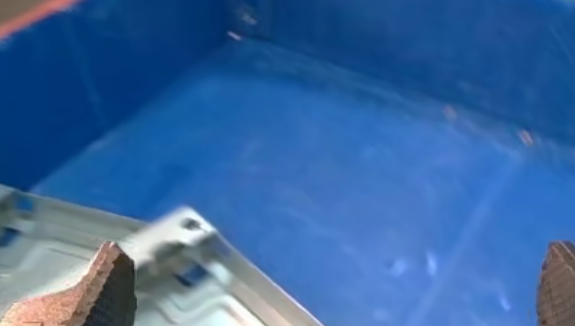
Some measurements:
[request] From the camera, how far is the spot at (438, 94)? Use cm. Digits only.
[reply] 46.0
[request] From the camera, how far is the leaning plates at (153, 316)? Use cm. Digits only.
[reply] 31.1
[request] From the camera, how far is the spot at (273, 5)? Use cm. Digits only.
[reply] 50.2
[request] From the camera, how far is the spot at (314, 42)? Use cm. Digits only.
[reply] 49.7
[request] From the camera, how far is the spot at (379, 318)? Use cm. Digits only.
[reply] 31.4
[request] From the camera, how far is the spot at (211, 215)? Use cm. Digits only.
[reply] 37.3
